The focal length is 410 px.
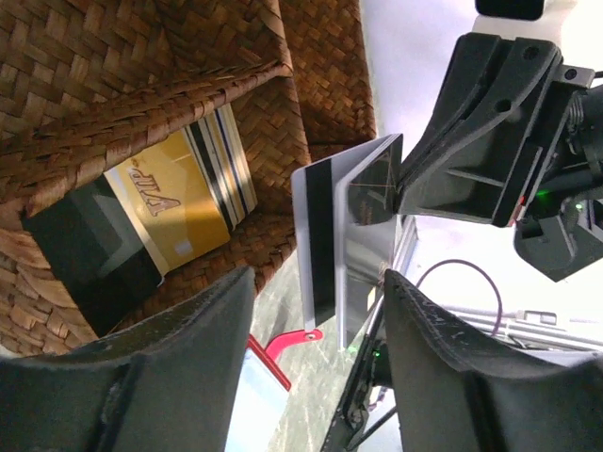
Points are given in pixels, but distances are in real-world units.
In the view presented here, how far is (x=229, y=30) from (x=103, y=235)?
4.92 inches

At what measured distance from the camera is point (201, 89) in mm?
197

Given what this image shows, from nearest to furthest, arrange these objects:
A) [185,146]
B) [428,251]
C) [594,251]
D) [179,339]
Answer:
[179,339] < [185,146] < [594,251] < [428,251]

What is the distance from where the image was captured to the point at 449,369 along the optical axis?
0.063 m

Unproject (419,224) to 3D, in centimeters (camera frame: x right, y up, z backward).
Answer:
(23.2, 0.3, -78.2)

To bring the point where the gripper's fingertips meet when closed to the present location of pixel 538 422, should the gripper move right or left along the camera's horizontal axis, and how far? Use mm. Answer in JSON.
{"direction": "right", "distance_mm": 19}

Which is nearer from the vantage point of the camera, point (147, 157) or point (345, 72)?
point (147, 157)

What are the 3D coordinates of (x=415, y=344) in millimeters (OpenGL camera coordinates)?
(25, -26, -87)

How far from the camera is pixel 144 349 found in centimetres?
7.6

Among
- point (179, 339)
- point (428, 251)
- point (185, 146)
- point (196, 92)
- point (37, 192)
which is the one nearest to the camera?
point (179, 339)

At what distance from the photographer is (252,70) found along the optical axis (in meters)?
0.218

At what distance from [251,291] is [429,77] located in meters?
0.516

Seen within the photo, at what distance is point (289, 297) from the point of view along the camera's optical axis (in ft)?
1.295

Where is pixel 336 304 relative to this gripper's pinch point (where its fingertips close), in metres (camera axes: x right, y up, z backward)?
(0.009, -0.014, -0.020)

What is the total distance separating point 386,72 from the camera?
0.583m

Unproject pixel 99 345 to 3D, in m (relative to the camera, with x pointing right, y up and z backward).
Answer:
(-0.038, -0.023, -0.080)

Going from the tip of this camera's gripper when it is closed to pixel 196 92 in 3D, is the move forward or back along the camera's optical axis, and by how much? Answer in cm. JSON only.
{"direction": "forward", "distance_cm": 4.4}

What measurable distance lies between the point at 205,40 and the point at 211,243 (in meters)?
0.115

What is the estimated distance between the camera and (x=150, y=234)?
0.218 metres

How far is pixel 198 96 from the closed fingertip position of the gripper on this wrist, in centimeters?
9.9

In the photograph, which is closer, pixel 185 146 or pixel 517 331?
pixel 185 146

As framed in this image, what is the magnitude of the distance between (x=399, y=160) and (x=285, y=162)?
0.091 meters

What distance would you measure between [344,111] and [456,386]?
300 mm

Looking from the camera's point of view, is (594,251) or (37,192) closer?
(37,192)

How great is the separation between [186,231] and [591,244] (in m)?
0.304

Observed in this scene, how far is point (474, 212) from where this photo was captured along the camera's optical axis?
225 millimetres

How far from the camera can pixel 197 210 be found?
23.4 cm
